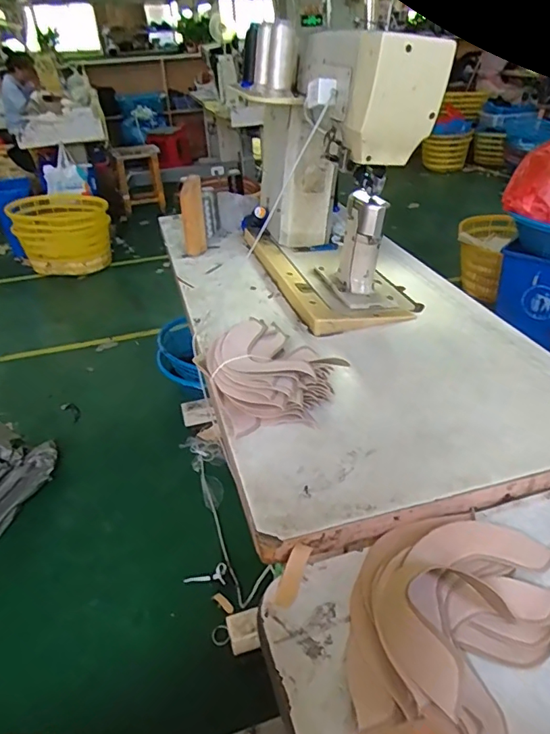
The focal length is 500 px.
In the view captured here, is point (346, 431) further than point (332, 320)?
No

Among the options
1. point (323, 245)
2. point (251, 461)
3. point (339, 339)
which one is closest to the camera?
point (251, 461)

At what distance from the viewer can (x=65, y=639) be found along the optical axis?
131.9cm

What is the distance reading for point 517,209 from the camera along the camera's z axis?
1.85 m

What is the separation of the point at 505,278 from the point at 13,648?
208.2 cm

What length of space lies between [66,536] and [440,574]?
1.29 meters

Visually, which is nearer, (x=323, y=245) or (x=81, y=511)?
(x=323, y=245)

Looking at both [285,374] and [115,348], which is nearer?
[285,374]

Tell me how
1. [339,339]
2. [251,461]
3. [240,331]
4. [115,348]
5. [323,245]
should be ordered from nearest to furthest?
[251,461] < [240,331] < [339,339] < [323,245] < [115,348]

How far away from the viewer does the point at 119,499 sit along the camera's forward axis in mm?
1545

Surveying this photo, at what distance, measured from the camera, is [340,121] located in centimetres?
84.4

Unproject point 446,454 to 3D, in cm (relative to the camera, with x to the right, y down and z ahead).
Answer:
(21.3, 10.9, 62.6)

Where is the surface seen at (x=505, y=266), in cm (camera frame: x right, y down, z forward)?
(92.3, -40.3, 202.4)

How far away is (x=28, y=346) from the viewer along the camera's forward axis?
266.4 cm

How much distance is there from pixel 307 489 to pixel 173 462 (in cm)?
121.4

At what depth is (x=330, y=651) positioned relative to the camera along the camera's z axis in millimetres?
466

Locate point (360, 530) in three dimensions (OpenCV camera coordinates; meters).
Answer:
(0.094, 0.180, 0.555)

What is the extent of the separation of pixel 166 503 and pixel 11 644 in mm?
517

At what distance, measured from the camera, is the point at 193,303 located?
99.7cm

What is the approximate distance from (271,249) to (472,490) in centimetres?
75.4

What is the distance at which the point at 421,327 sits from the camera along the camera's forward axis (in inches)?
35.22

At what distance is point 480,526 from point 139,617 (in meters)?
1.09

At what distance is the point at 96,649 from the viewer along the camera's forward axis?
1.30 metres
